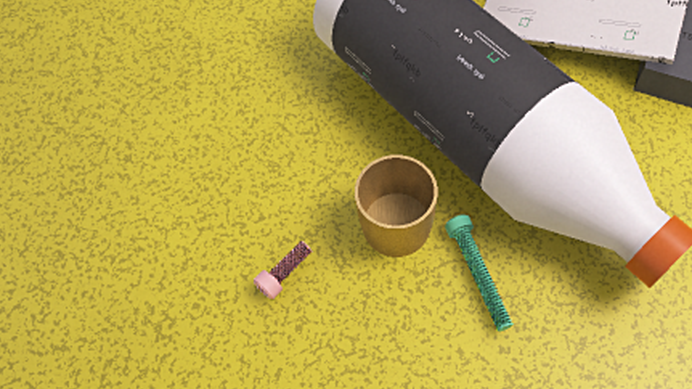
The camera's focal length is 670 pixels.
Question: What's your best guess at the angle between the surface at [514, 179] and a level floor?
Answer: 63 deg

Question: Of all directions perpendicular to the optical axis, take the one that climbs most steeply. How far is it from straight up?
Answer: 62 deg

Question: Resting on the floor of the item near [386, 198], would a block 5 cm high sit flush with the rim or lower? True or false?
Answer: False

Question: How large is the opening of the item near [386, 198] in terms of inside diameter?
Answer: 3 cm

